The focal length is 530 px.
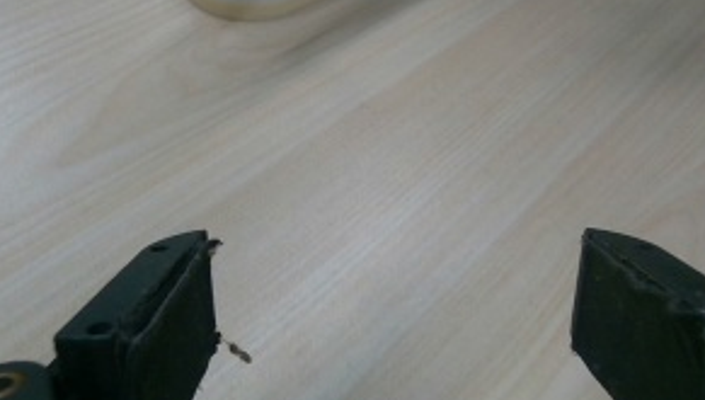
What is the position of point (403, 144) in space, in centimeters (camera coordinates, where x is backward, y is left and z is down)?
(-21.5, -2.1, -2.2)

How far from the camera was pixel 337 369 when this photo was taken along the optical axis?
6.15 inches

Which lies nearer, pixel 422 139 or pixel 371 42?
pixel 422 139

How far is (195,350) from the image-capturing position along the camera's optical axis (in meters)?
0.087

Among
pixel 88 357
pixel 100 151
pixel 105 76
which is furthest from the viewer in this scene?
pixel 105 76

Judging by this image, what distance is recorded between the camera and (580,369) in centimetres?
16.4

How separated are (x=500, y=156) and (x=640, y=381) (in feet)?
0.512

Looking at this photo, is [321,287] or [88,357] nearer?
[88,357]

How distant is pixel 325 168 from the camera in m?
0.203

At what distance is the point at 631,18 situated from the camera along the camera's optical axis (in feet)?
0.948

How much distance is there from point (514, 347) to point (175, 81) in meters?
0.170

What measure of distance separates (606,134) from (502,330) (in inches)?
4.45

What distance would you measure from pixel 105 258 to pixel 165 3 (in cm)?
14.0

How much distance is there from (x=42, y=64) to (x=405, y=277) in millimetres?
175

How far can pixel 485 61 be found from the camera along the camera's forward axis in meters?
0.252

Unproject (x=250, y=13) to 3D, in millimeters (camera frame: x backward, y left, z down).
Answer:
(-247, 47, -86)

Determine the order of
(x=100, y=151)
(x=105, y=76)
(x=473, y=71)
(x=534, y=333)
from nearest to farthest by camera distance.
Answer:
(x=534, y=333) < (x=100, y=151) < (x=105, y=76) < (x=473, y=71)

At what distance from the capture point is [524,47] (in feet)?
0.860

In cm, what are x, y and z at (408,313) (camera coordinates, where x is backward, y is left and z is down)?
(-17.0, -1.8, 3.7)

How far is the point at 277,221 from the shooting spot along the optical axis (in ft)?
0.610

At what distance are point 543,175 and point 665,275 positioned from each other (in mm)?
152

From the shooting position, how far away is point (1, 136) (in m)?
0.197

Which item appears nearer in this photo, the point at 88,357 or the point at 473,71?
the point at 88,357
